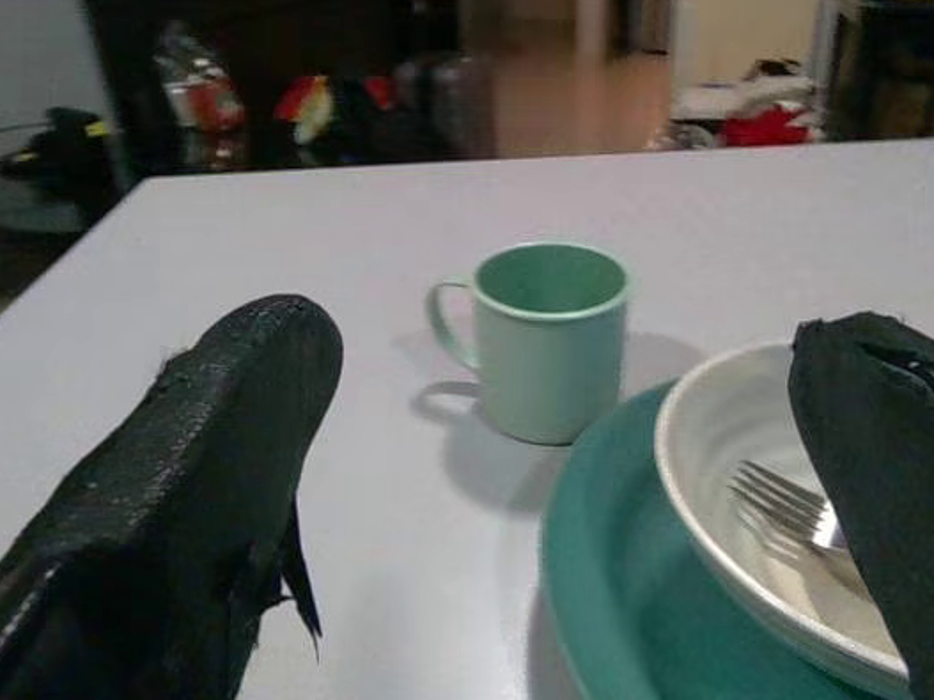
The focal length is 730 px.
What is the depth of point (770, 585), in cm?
25.5
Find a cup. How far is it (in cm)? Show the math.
Pixel: (557, 380)
Edge pixels: (479, 376), (626, 298)
Span in pixels = sqrt((626 - 479)^2 + (376 - 298)^2) = 166 px
Physical span ≈ 8.2 cm
Depth = focal length * physical span / span in pixels = 730 * 8.2 / 166 = 36.1 cm
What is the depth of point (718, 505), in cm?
27.2
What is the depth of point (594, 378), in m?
0.34
